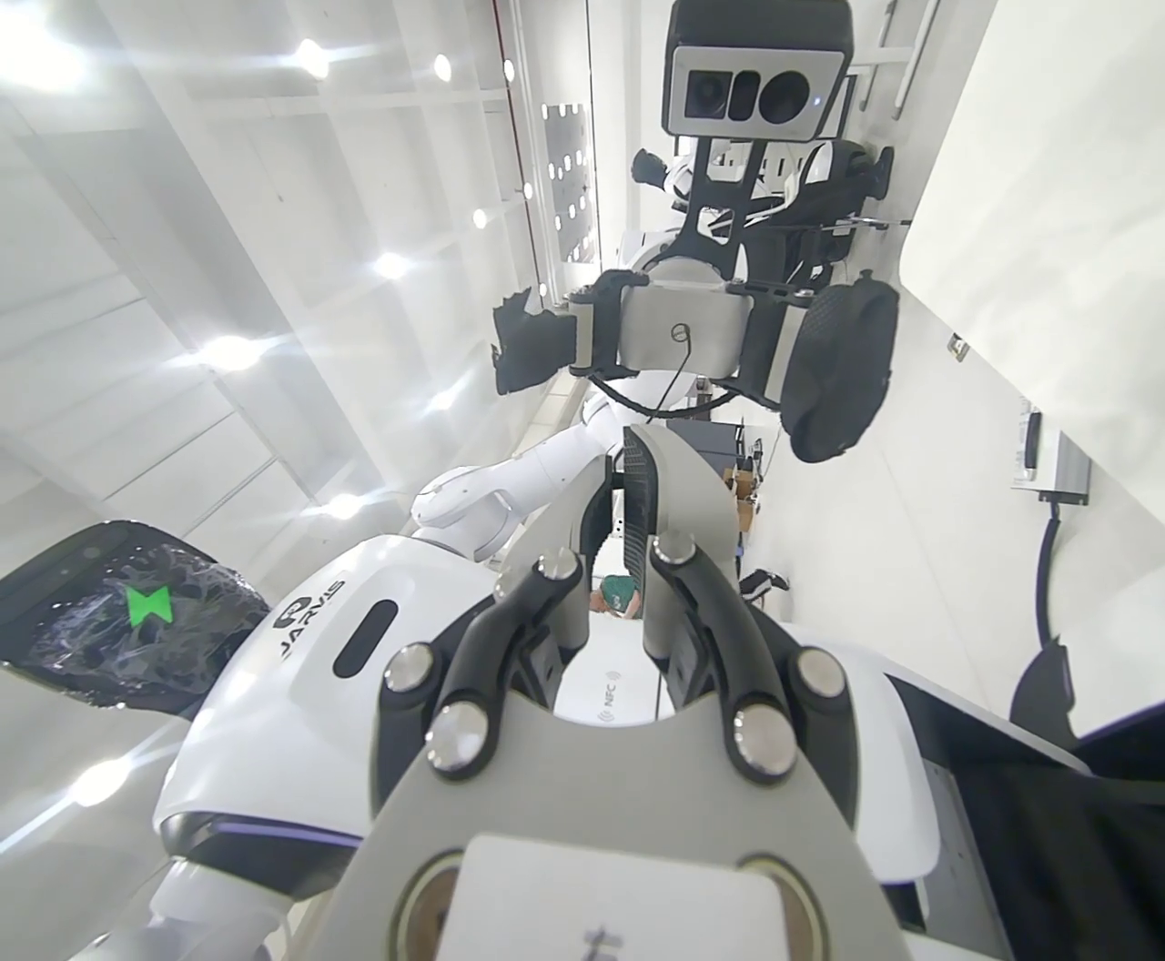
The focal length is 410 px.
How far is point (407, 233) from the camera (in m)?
4.721
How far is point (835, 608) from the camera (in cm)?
220.5
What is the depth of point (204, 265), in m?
3.290
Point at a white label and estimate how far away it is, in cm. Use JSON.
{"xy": [523, 899], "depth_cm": 4.5}
